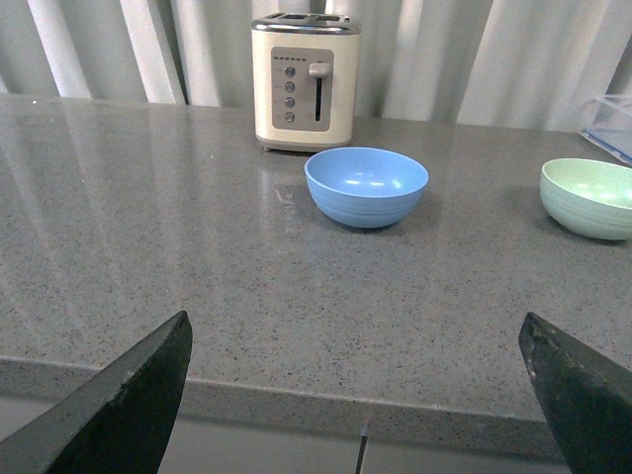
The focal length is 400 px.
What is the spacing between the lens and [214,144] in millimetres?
653

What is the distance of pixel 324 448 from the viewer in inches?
10.47

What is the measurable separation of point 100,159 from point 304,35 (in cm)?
34.4

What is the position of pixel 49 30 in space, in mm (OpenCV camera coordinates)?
(-534, -415, 792)

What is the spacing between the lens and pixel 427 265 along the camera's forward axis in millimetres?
373

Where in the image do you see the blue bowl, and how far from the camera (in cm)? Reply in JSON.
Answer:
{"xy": [365, 187], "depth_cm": 49.3}

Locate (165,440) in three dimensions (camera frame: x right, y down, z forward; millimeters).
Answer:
(-33, 45, 86)

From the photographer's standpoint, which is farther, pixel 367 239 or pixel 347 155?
pixel 347 155

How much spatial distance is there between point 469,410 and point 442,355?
1.70 inches

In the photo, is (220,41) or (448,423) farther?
(220,41)

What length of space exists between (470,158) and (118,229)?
0.524m

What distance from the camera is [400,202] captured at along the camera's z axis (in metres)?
0.386

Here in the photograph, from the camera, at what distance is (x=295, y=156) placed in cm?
61.5

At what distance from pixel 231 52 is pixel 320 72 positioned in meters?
0.370

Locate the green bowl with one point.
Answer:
(589,196)

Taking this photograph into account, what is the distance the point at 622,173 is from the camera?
45.9 centimetres

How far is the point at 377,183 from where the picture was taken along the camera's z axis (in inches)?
19.39

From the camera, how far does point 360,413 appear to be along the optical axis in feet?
0.824
